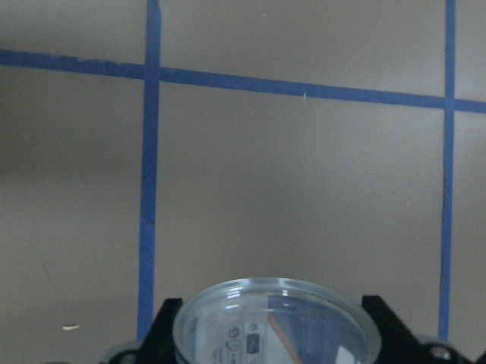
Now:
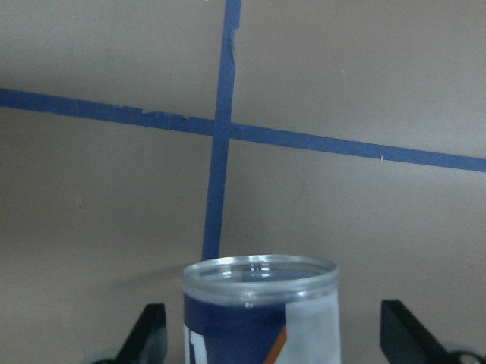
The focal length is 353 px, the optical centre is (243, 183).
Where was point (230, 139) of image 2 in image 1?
[160, 82]
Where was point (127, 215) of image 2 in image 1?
[70, 152]
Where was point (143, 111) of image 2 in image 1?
[79, 59]
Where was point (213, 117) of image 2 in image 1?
[143, 63]
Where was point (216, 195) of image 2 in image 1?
[151, 132]
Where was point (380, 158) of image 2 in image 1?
[303, 95]
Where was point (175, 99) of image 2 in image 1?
[107, 48]
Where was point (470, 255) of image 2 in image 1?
[391, 180]
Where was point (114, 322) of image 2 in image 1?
[66, 243]
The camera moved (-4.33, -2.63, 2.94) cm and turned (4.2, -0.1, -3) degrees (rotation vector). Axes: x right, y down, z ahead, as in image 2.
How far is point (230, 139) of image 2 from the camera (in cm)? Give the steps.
In image 1: (160, 82)
Lens distortion: small
With the camera's turn undone = (160, 82) rotated by (-4.2, 0.1, 3) degrees = (167, 105)
Disparity in x = 167 − 230 = -63 px
Pixels from centre = 167 − 243 = -76 px
Depth = (focal length × move right − pixels from centre × move ahead) / disparity = (353 × (-4.33) − (-76) × 2.94) / (-63) = (-1528.49 − (-223.44)) / (-63) = -1305.05 / (-63) = 20.7 cm
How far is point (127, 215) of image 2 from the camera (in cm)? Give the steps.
In image 1: (70, 152)
Lens distortion: small
With the camera's turn undone = (70, 152) rotated by (-4.2, 0.1, 3) degrees = (73, 169)
Disparity in x = 73 − 127 = -54 px
Pixels from centre = 73 − 243 = -170 px
Depth = (focal length × move right − pixels from centre × move ahead) / disparity = (353 × (-4.33) − (-170) × 2.94) / (-54) = (-1528.49 − (-499.8)) / (-54) = -1028.69 / (-54) = 19.0 cm
